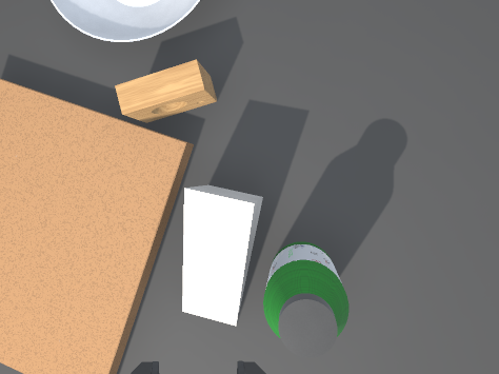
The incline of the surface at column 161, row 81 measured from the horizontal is 0°.
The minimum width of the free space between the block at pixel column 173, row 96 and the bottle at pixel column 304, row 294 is 5.2 inches.
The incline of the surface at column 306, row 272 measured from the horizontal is 66°.
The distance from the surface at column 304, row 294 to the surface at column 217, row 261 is 4.0 inches.
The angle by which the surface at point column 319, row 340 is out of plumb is 90°.
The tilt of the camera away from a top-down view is 5°.
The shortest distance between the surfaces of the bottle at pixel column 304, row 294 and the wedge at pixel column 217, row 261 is 0.7 inches.
